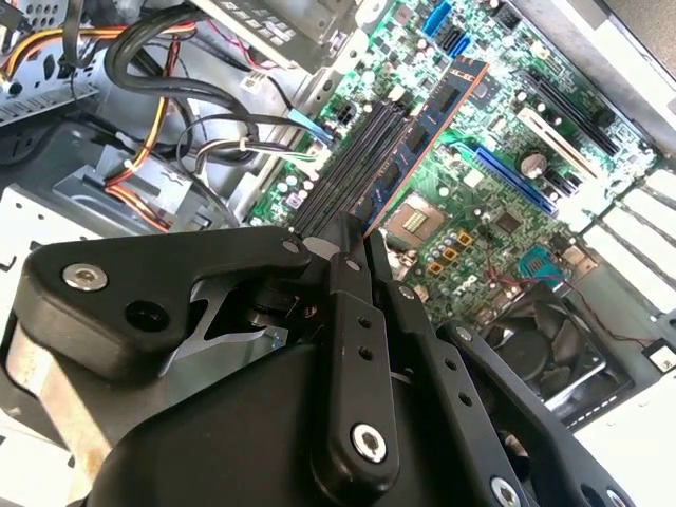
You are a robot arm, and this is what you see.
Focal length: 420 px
what is distance of the spot at pixel 675,289 to the camera -> Roughly 0.275 m.
Estimate the distance between the camera and the spot at pixel 651,57. -> Looks like 0.154 m.
Compute the depth of the spot at pixel 381,329 in camera coordinates. -> Roughly 0.092 m.
Would you say the spot at pixel 606,52 or the spot at pixel 644,391 is farther from the camera? -> The spot at pixel 644,391 lies farther out.
I'd like the distance from the camera to the spot at pixel 95,74. -> Close to 0.309 m.
how far away is the spot at pixel 551,255 from the camera in this shot -> It's about 0.370 m away.
What is the Euclidean distance between the spot at pixel 551,255 and the spot at pixel 606,52? -> I get 0.244 m.
